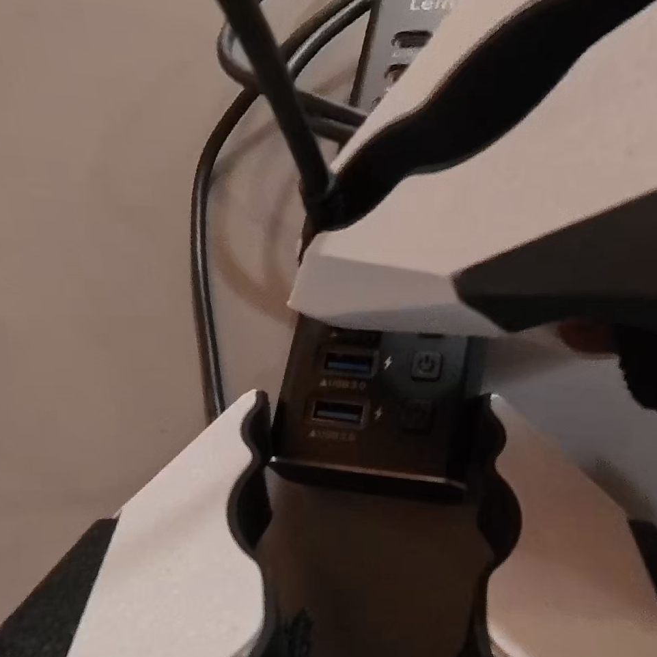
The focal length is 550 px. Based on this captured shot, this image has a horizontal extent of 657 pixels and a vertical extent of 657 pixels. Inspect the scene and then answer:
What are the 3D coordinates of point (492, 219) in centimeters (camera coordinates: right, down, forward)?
(2.2, -1.3, 7.6)

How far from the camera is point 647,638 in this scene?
61 mm

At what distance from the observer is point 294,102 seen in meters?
0.100

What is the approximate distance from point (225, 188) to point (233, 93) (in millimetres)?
44

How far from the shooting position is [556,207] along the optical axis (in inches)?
2.66

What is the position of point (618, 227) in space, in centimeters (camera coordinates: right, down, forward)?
(3.1, -1.0, 5.9)

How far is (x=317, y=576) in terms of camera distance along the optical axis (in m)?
0.136

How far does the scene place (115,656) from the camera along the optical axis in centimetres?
6.4

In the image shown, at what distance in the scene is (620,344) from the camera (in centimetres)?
7.8

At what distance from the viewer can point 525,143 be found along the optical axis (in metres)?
0.077

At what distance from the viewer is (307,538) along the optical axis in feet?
0.465

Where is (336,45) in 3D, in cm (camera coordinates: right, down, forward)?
(0.6, -10.0, 23.7)

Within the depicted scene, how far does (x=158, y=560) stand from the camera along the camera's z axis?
8.0cm
